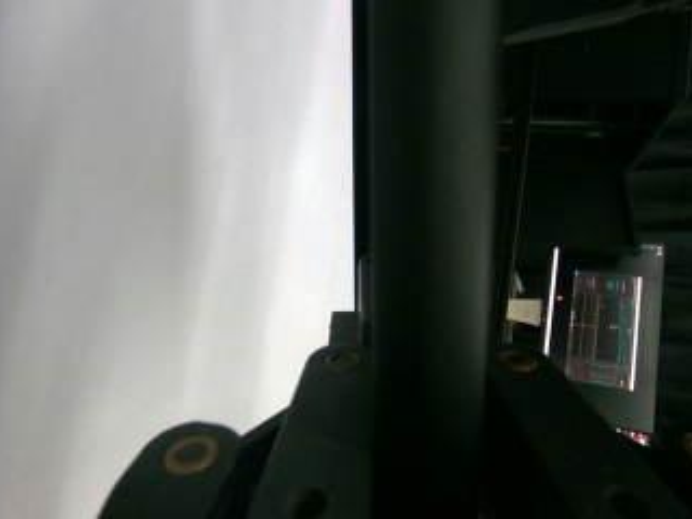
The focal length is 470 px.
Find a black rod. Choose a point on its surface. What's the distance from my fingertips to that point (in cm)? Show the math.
Where the fingertips would meet: at (401, 294), depth ≈ 11.2 cm
Black rod: at (433, 46), depth ≈ 4.3 cm
Ahead = object depth - fingertip depth = 4.3 - 11.2 = -6.9 cm
Right of the fingertips ≈ -0.3 cm
Down from the fingertips ≈ -2.8 cm
Total distance = √(ahead² + right² + down²) = √((-6.9)² + (-0.3)² + (-2.8)²) = 7.5 cm
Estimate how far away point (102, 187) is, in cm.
13.5
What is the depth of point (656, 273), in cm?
154.3
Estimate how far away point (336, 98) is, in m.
0.28
